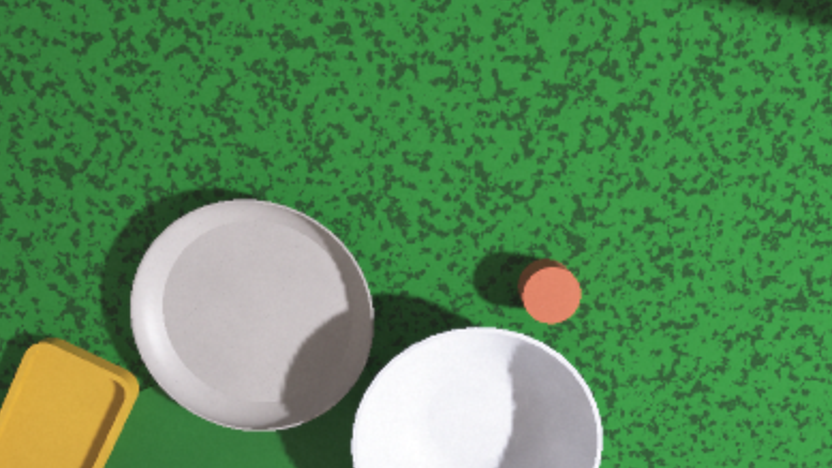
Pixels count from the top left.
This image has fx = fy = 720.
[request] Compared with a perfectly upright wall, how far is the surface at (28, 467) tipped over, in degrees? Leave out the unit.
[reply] 90
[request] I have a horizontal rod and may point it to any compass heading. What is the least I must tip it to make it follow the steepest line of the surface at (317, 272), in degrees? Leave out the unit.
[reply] 0
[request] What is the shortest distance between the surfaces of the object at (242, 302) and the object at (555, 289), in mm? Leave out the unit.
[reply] 98
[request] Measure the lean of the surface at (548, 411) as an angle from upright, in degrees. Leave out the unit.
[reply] 51
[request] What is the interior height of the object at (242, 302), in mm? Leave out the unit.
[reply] 15
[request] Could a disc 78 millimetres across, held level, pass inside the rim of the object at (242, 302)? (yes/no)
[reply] yes
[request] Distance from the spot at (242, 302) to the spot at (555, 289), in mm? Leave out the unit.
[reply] 207
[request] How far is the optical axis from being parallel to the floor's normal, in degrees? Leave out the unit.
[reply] 9
